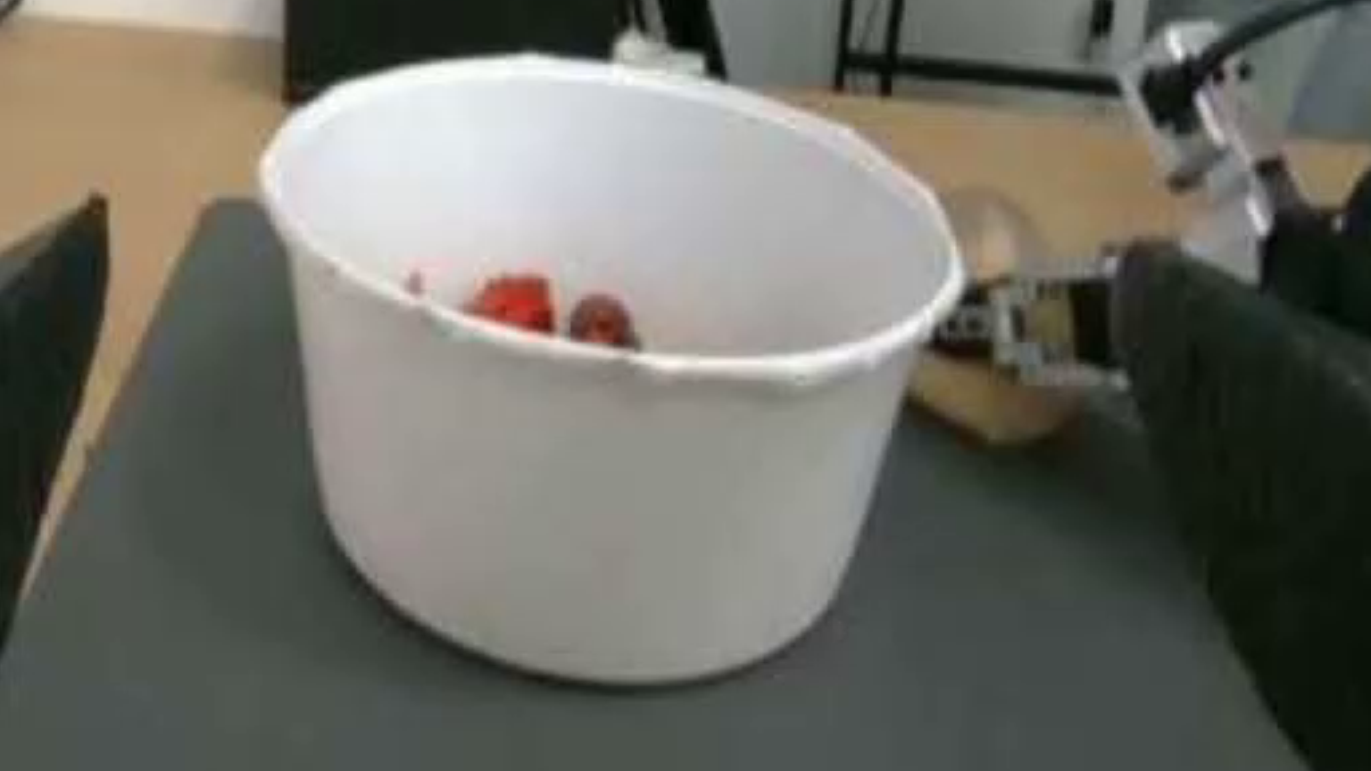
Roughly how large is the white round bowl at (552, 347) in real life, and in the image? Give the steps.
Physical size: about 18.9 cm
Edge pixels: (285, 245), (877, 473)
Apparent size = sqrt((877 - 285)^2 + (473 - 245)^2) = 634 px
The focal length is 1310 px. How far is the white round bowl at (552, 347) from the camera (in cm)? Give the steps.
Depth = focal length * physical size / apparent size = 1310 * 18.9 / 634 = 39.1 cm
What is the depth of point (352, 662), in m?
0.41
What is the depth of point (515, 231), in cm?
54.8
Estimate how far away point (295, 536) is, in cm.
45.6
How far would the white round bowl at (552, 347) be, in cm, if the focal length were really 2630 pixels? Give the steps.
Depth = focal length * physical size / apparent size = 2630 * 18.9 / 634 = 78.4 cm
